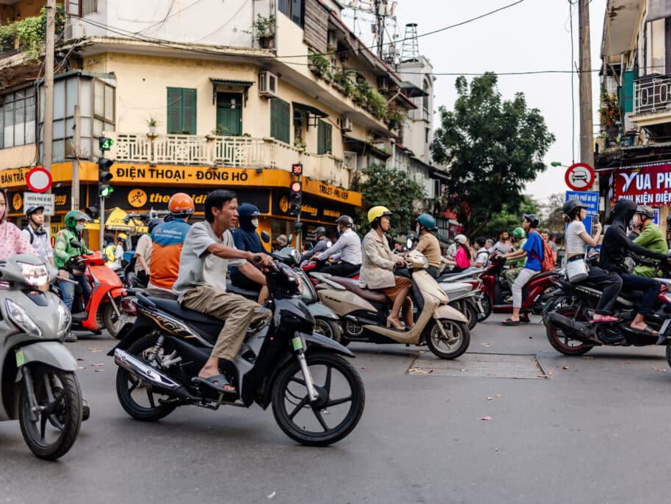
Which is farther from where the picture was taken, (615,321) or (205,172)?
(205,172)

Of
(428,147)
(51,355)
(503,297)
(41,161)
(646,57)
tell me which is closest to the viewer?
(51,355)

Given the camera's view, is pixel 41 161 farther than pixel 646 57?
Yes

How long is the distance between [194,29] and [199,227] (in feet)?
72.2

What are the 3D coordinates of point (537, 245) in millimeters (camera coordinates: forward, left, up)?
(13323, -3401, 112)

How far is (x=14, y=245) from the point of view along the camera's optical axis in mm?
5378

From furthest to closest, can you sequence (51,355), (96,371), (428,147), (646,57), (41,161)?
(428,147)
(41,161)
(646,57)
(96,371)
(51,355)

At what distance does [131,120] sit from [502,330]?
1717 centimetres

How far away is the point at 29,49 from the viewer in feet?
85.9

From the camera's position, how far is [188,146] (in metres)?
26.2

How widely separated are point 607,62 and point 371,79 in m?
12.0

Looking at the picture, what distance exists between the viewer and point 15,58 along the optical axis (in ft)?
87.7

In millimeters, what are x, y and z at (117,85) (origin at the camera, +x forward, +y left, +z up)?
(25807, 7121, 5441)

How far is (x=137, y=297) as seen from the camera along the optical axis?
5.81 m

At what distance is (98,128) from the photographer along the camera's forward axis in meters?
25.3

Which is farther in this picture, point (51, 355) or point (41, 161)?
point (41, 161)

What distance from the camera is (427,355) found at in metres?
9.77

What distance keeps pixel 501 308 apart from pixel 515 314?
185 centimetres

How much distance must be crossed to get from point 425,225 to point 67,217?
16.3ft

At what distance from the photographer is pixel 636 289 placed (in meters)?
9.10

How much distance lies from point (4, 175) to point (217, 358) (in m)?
24.9

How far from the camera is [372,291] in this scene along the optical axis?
9.75m

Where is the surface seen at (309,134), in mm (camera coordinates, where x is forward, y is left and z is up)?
(31712, 1053, 4716)
